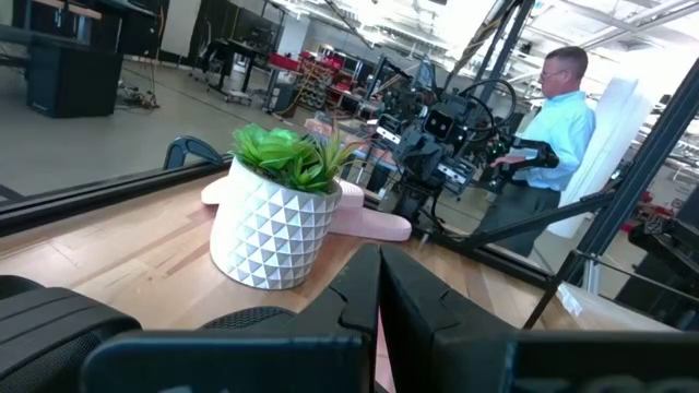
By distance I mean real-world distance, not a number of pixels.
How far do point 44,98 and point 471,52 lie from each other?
13.452 ft

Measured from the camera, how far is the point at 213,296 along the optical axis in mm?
353

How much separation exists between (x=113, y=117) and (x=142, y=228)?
136.37 inches

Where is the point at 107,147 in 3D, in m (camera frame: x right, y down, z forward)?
(-1.805, -0.381, 2.588)

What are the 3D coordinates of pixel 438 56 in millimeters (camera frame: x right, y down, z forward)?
(1083, -1795, 4414)

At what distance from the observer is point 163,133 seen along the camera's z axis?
3.27 m

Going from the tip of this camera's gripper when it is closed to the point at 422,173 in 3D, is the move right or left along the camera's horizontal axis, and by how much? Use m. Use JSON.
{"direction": "right", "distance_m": 0.111}

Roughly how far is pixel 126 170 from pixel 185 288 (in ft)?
7.98

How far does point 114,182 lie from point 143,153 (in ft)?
8.59

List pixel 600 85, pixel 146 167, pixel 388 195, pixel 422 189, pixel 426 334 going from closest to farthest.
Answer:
1. pixel 426 334
2. pixel 422 189
3. pixel 388 195
4. pixel 146 167
5. pixel 600 85

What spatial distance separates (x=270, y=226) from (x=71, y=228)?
209 millimetres

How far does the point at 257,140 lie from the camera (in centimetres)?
38.5

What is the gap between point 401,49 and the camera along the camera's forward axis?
451.5cm

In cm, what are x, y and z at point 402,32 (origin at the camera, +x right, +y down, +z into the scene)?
(63.5, -210.9, 443.8)

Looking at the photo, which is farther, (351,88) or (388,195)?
(351,88)

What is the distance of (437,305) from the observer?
6.7 centimetres

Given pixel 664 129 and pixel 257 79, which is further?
pixel 257 79

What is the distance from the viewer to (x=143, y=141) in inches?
115.99

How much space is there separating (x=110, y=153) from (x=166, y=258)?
2.65 meters

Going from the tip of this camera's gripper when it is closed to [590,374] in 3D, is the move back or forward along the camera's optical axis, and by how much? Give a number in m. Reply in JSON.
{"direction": "back", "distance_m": 0.073}

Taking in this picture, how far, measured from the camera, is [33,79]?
2689mm

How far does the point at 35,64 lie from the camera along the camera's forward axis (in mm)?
2652

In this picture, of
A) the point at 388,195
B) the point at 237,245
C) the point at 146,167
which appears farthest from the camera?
the point at 146,167

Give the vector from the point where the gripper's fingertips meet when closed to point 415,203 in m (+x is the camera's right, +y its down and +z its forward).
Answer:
(0.126, -0.010, 0.652)

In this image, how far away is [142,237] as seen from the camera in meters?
0.40

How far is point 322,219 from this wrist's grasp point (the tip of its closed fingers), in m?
0.29

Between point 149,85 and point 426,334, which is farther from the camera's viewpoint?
point 149,85
